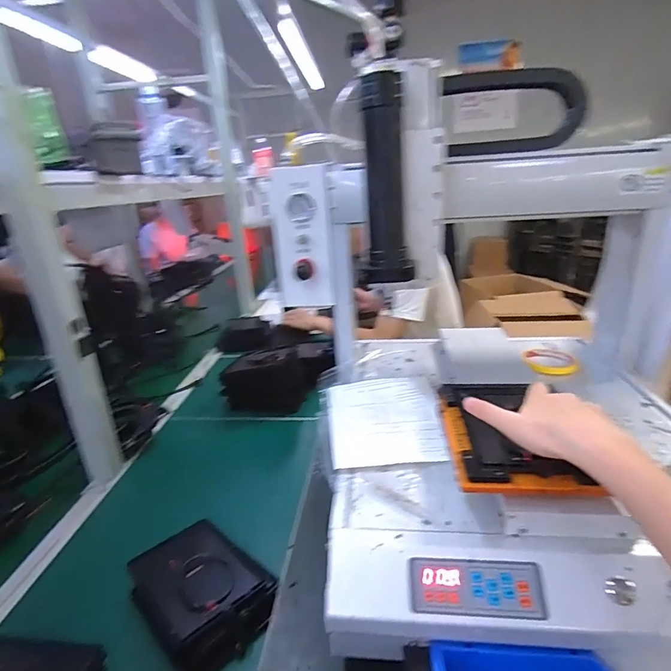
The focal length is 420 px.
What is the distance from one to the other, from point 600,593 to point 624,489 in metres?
0.124

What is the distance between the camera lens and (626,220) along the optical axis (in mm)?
689

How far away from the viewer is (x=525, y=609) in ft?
1.188

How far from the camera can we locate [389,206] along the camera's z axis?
1.818 feet

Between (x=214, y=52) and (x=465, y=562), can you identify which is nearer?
(x=465, y=562)

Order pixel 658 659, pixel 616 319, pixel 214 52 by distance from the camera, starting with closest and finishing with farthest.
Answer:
pixel 658 659, pixel 616 319, pixel 214 52

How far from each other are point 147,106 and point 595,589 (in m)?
1.470

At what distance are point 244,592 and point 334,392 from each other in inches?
11.90

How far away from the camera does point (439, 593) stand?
376mm

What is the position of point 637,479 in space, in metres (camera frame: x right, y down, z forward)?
(0.222, 0.106, 0.308)

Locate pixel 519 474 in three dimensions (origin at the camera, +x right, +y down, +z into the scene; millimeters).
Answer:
(176, 133, 400)

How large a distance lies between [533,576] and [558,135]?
644mm

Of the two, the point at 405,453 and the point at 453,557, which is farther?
the point at 405,453

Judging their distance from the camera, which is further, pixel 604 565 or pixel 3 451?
pixel 3 451

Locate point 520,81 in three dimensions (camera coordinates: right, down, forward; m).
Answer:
(0.325, -0.445, 0.732)

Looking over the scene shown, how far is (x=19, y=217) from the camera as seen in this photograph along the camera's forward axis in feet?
2.035

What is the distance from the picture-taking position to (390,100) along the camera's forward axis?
509 mm

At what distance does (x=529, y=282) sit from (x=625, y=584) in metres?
2.578

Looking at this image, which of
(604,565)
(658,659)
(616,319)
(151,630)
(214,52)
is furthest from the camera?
(214,52)

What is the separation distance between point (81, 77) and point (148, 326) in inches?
38.15

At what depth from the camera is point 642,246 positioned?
0.680 m

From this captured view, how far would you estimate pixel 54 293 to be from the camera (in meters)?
0.660

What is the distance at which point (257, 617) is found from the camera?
0.508 m
